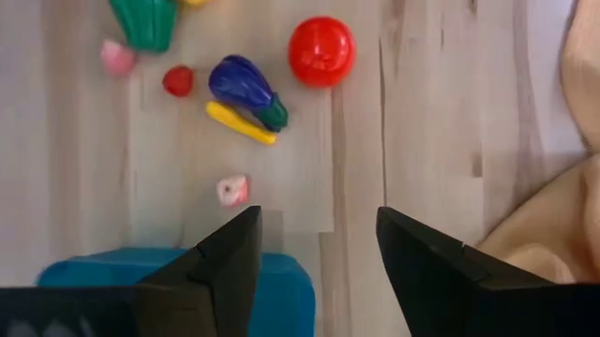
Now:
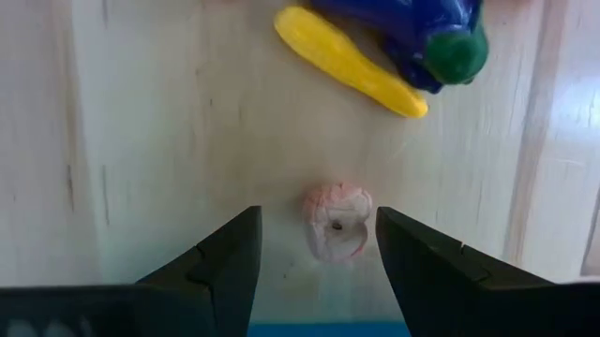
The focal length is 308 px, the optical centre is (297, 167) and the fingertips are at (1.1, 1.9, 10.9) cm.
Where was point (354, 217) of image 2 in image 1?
[235, 185]
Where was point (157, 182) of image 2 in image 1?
[158, 176]
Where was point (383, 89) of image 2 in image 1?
[252, 132]
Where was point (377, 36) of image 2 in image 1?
[250, 111]
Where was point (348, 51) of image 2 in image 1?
[235, 117]
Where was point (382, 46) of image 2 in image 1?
[254, 115]
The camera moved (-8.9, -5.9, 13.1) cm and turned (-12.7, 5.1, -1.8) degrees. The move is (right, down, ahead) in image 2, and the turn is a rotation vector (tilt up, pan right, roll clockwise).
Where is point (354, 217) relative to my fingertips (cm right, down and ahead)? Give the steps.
Same point in image 1: (235, 185)
Lens distortion: small
Without the rotation = (235, 185) rotated by (12.7, -5.1, 1.8) degrees = (205, 113)
Shift in x = 205 - 354 = -149 px
Pixels from centre = 205 - 297 = -92 px
Depth = (focal length · move right - pixels from centre · move ahead) / shift = (308 · (-8.9) - (-92) · 13.1) / (-149) = (-2741.2 - (-1205.2)) / (-149) = -1536 / (-149) = 10.3 cm
Right of the camera = (x - centre x) · depth / focal length = (354 - 297) · 10.3 / 308 = 1.9 cm
Down from the camera = (y - centre y) · depth / focal length = (217 - 167) · 10.3 / 308 = 1.7 cm
Offset = (right, down, depth) - fingertips = (1.9, 1.7, 10.3) - (1.1, 1.9, 10.9) = (0.8, -0.2, -0.6) cm
Between the fingers? yes
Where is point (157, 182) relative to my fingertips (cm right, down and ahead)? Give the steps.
Same point in image 1: (158, 176)
Lens distortion: small
Without the rotation = (158, 176) rotated by (12.7, -5.1, 1.8) degrees = (121, 101)
Shift in y = 101 - 182 = -81 px
Pixels from centre = 101 - 167 = -66 px
Depth = (focal length · move down - pixels from centre · move ahead) / shift = (308 · (-5.9) - (-66) · 13.1) / (-81) = (-1817.2 - (-864.6)) / (-81) = -952.6 / (-81) = 11.8 cm
Right of the camera = (x - centre x) · depth / focal length = (157 - 297) · 11.8 / 308 = -5.4 cm
Down from the camera = (y - centre y) · depth / focal length = (182 - 167) · 11.8 / 308 = 0.6 cm
Offset = (right, down, depth) - fingertips = (-5.4, 0.6, 11.8) - (1.1, 1.9, 10.9) = (-6.5, -1.3, 0.9) cm
Between the fingers? no
